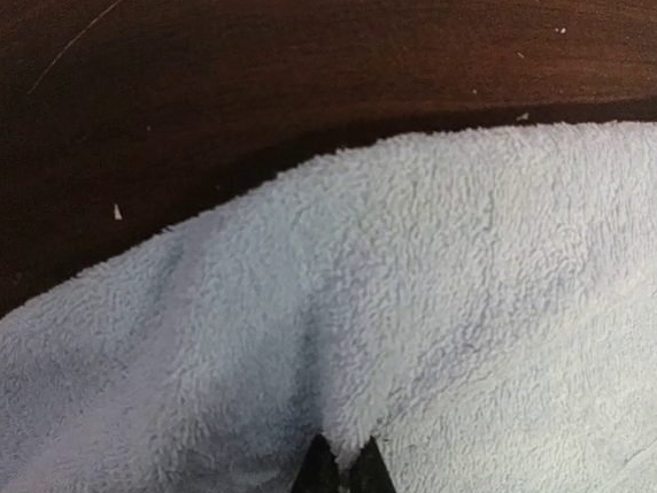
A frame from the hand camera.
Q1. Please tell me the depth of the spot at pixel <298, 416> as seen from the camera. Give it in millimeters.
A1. Roughly 88 millimeters.

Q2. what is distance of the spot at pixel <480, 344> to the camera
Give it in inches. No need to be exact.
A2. Close to 4 inches.

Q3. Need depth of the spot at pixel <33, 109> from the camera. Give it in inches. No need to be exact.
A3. The camera is 3 inches from the spot at pixel <33, 109>.

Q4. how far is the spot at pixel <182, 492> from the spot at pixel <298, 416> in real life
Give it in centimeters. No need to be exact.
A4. Roughly 4 centimeters.

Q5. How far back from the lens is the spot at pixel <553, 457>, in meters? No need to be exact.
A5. About 0.10 meters from the camera.

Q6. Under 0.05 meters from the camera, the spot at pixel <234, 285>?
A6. no

